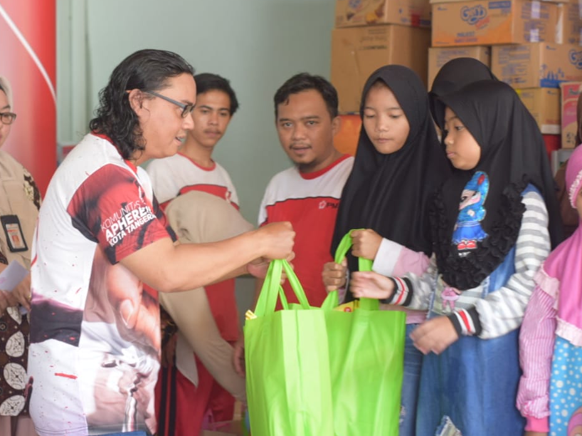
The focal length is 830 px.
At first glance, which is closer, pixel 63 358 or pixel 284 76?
pixel 63 358

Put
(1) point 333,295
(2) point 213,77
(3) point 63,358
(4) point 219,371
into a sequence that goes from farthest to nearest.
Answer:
(2) point 213,77, (4) point 219,371, (1) point 333,295, (3) point 63,358

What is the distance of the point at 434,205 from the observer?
2.22m

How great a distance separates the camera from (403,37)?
172 inches

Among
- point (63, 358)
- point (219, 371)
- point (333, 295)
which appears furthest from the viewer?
point (219, 371)

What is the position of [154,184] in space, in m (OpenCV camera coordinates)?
(-0.57, -0.14, 3.45)

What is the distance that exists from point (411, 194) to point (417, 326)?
39cm

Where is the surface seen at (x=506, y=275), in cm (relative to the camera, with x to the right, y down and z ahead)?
(52, 14, 203)

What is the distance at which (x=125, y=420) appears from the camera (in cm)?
184

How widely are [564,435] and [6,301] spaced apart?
1.75 m

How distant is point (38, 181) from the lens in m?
3.96

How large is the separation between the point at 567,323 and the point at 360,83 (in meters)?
2.60

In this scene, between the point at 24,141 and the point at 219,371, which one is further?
the point at 24,141

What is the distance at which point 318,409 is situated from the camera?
2019 millimetres

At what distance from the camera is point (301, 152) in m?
3.13

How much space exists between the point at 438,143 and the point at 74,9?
222 inches

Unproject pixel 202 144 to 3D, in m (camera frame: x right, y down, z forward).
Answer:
(-0.39, -0.32, 3.61)

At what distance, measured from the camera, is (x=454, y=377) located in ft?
6.79

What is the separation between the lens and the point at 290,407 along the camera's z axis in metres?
1.99

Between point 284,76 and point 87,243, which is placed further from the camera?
point 284,76

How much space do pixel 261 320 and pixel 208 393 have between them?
126cm

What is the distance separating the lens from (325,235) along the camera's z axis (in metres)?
2.96

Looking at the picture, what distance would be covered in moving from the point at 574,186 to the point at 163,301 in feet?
5.11
